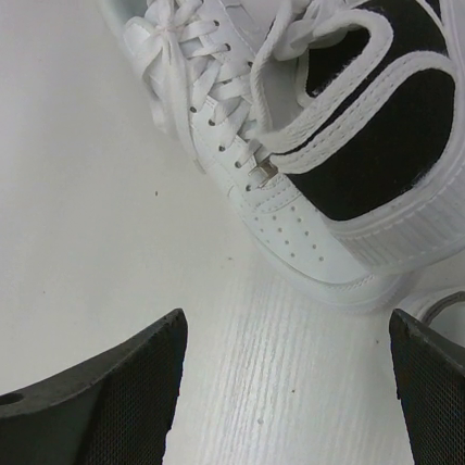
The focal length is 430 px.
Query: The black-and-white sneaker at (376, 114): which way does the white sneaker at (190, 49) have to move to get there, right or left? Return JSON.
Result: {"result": "right"}
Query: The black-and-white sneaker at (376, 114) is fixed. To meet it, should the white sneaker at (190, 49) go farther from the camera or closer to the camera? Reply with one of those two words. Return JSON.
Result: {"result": "closer"}
